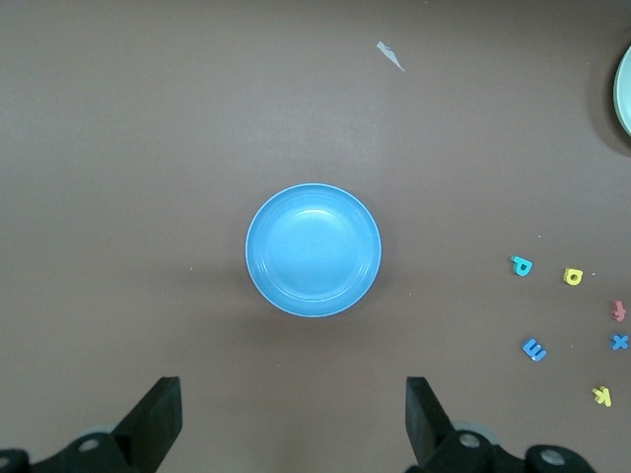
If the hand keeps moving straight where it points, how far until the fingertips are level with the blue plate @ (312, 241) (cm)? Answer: 41.5 centimeters
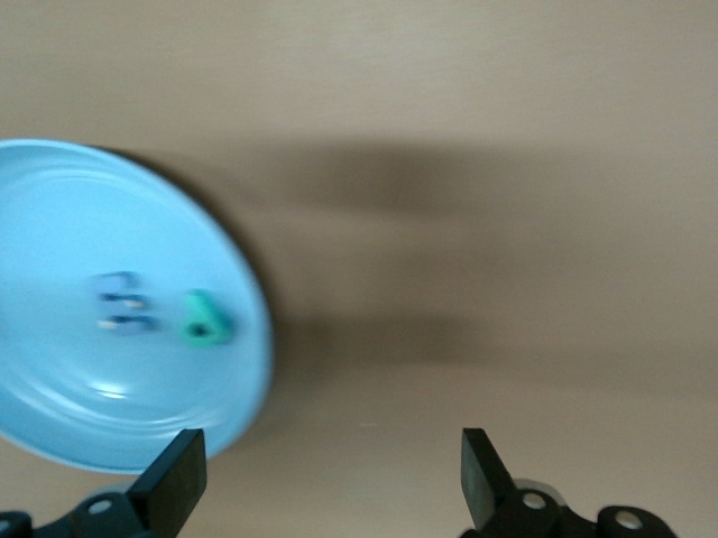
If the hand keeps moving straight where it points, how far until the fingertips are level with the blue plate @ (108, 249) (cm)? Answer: 7.8 centimeters
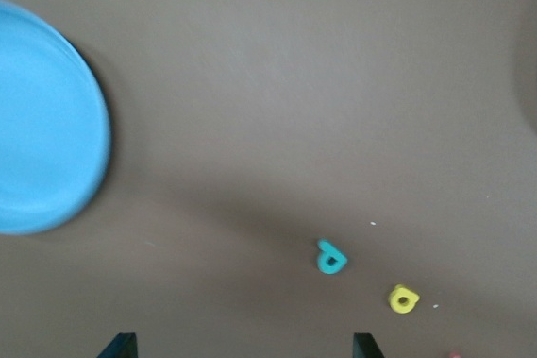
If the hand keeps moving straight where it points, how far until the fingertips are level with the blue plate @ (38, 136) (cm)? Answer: 18.5 centimeters
